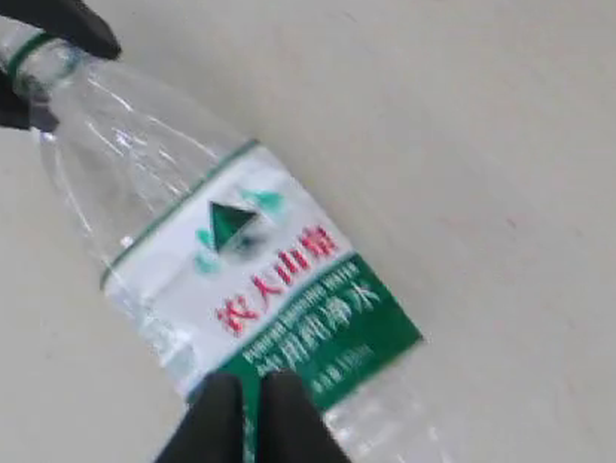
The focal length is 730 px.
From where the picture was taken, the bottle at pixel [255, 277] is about 237 mm away.
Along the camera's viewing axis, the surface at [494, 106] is 269 mm out.
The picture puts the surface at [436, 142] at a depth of 275 mm.
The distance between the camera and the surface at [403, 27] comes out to 277 mm.
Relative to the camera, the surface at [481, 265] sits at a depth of 272 mm.
